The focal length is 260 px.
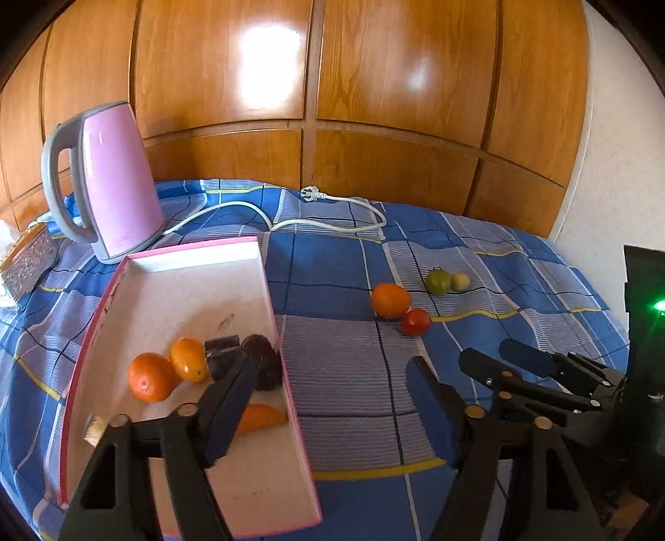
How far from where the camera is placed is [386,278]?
0.319m

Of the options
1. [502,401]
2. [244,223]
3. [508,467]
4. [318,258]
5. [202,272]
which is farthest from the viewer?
[244,223]

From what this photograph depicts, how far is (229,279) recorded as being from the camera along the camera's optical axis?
276 millimetres

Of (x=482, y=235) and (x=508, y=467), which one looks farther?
(x=482, y=235)

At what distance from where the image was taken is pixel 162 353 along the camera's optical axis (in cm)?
19.3

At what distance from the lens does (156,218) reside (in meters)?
0.330

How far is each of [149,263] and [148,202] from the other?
115mm

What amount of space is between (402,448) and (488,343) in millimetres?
161

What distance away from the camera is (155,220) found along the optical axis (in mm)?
330

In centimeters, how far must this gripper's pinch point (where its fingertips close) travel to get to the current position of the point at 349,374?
8.6

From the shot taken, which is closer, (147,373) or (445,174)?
(147,373)

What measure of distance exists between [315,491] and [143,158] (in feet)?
1.452

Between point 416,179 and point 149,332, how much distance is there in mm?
539

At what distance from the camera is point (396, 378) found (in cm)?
20.6

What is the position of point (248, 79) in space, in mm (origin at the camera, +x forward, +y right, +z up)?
(331, -149, 385)

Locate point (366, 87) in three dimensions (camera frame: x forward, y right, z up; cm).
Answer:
(36.0, 6.7, 37.4)

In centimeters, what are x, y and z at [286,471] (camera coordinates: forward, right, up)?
(13.7, -2.9, -12.0)

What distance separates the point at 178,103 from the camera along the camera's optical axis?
1.095 ft

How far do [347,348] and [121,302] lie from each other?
257 millimetres

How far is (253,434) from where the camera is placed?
15.4 cm

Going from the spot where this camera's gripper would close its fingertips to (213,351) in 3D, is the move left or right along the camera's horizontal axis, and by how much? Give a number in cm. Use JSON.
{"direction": "left", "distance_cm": 8.3}

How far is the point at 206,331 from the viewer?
8.70 inches

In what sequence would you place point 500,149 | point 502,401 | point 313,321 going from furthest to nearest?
point 500,149 → point 313,321 → point 502,401

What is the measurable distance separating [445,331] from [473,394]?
8.0cm

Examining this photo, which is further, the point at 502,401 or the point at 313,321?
the point at 313,321

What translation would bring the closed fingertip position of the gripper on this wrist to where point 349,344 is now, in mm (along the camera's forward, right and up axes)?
(102, 18, -16)

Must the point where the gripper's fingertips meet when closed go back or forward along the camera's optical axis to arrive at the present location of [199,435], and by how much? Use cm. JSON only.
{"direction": "back", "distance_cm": 6.7}
